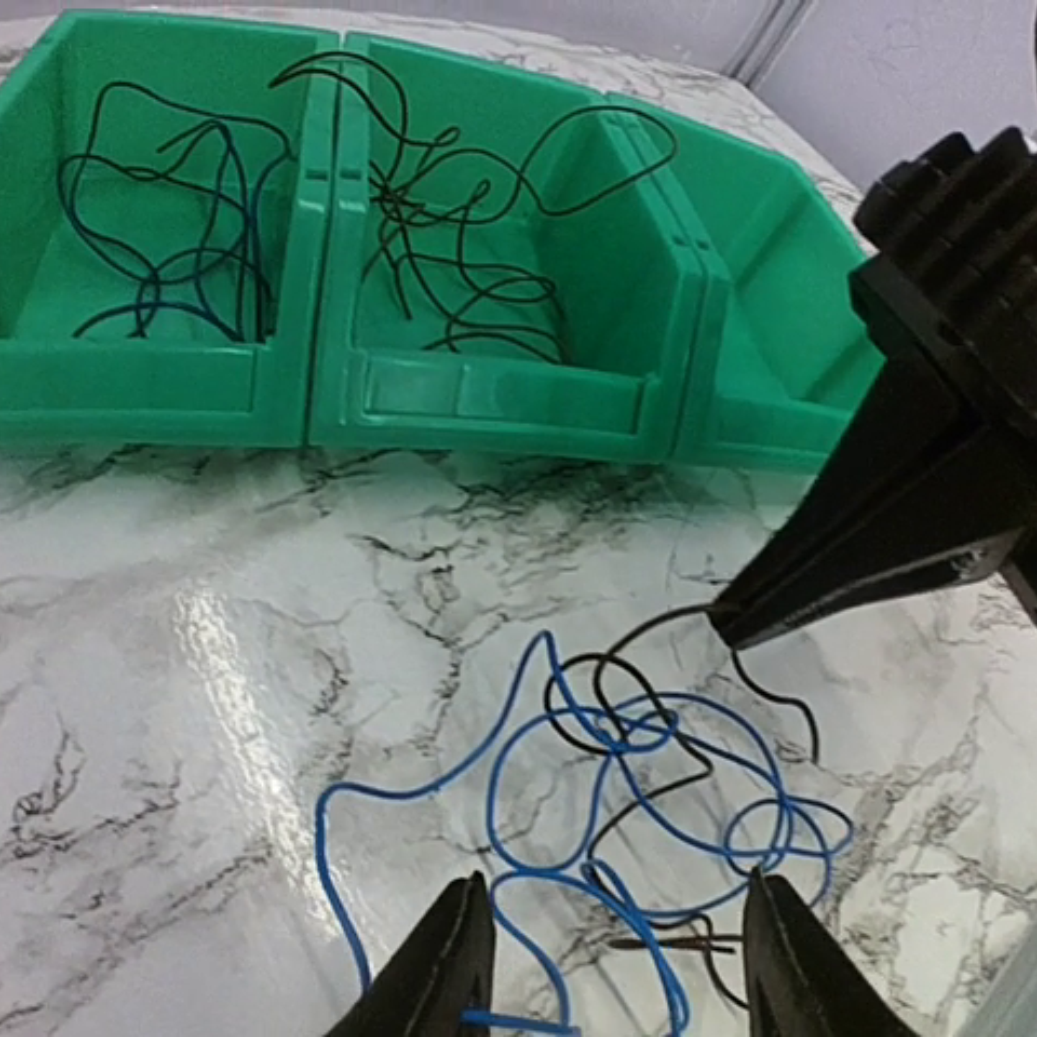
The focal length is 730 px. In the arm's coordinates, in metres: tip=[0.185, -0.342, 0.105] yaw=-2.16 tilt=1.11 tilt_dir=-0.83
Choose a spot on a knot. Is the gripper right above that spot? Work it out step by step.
Knot: at (618, 733)
Going straight down, the gripper lands at: (456, 942)
Offset right in the image ≈ 0.046 m
Offset up in the image ≈ 0.066 m
Image right, in the arm's axes = (cos(yaw), sin(yaw)) = (cos(-2.16), sin(-2.16)) = (-0.556, -0.831)
Image up, in the arm's axes = (-sin(yaw), cos(yaw)) = (0.831, -0.556)
Move = offset right × image right + offset up × image up = 0.046 × (-0.556, -0.831) + 0.066 × (0.831, -0.556) = (0.029, -0.075) m
Target = tip + move = (0.185, -0.342) + (0.029, -0.075) = (0.214, -0.417) m
Distance to move = √(0.029² + (-0.075)²) = 0.080 m
Lined up (within 0.02 m)? 0.080 ≥ 0.02, so no
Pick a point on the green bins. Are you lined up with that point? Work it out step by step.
Green bins: at (167, 195)
Going straight down, the gripper lands at: (456, 942)
Offset right in the image ≈ -0.167 m
Offset up in the image ≈ 0.254 m
Image right, in the arm's axes = (cos(yaw), sin(yaw)) = (cos(-2.16), sin(-2.16)) = (-0.556, -0.831)
Image up, in the arm's axes = (-sin(yaw), cos(yaw)) = (0.831, -0.556)
Move = offset right × image right + offset up × image up = -0.167 × (-0.556, -0.831) + 0.254 × (0.831, -0.556) = (0.304, -0.002) m
Target = tip + move = (0.185, -0.342) + (0.304, -0.002) = (0.489, -0.344) m
Distance to move = √(0.304² + (-0.002)²) = 0.304 m
Lined up (within 0.02 m)? 0.304 ≥ 0.02, so no
